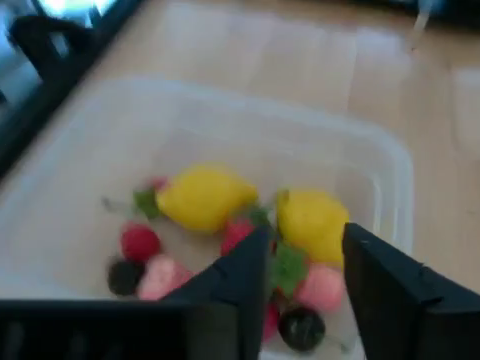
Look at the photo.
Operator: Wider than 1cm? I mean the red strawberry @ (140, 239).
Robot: Yep.
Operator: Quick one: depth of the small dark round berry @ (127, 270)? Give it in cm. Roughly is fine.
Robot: 19cm.
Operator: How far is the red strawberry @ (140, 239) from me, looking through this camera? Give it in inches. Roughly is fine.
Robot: 8in.
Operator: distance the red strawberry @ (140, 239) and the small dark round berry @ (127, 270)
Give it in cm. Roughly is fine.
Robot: 2cm.
